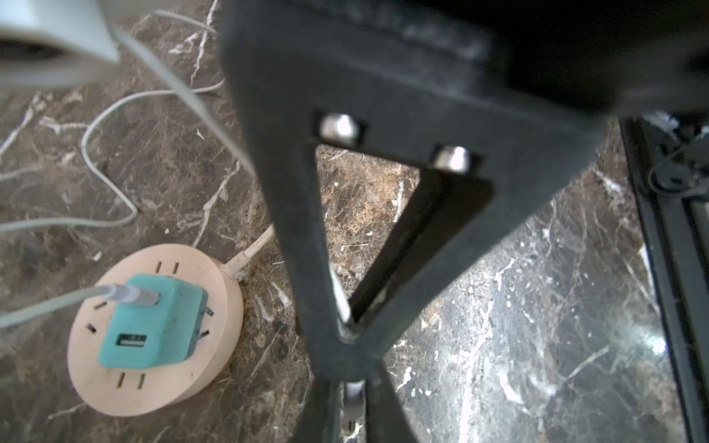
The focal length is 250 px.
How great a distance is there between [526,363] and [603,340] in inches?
2.63

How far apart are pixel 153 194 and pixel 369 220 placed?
0.20m

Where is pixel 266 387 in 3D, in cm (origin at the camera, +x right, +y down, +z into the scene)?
(-6.1, 11.2, 17.7)

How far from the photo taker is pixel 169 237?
218mm

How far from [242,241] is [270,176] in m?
0.19

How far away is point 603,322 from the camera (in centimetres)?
19.8

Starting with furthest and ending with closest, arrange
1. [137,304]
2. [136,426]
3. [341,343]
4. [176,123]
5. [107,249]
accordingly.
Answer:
[176,123] → [107,249] → [136,426] → [137,304] → [341,343]

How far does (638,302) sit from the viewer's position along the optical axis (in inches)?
8.04

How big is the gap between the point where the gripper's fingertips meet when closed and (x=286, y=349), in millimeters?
112

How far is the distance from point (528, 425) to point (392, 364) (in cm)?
9.9

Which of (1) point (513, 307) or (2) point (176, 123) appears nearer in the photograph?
(1) point (513, 307)

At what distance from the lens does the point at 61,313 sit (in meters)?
0.19

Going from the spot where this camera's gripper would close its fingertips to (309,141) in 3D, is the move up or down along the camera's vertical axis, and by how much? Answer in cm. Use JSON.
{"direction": "up", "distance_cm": 6.2}

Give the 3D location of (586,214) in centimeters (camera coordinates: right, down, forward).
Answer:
(22.2, -0.5, 23.4)

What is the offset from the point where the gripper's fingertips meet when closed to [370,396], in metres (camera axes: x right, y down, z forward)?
(0.005, -0.003, -0.024)

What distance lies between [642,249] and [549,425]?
17.2cm

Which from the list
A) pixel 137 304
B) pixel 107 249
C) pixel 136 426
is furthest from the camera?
pixel 107 249

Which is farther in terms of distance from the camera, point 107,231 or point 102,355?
point 107,231

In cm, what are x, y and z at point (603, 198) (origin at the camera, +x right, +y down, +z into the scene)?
(24.4, -1.9, 24.0)

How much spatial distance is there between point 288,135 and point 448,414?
208 mm

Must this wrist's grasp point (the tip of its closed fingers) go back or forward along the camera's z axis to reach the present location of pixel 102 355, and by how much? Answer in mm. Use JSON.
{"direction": "forward", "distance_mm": 18}

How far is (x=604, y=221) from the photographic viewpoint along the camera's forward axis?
231 mm

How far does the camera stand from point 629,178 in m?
0.25

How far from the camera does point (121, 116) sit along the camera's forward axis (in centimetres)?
26.9

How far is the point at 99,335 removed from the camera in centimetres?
16.2

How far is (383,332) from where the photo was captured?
6.6 centimetres

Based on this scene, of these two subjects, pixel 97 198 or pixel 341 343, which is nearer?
pixel 341 343
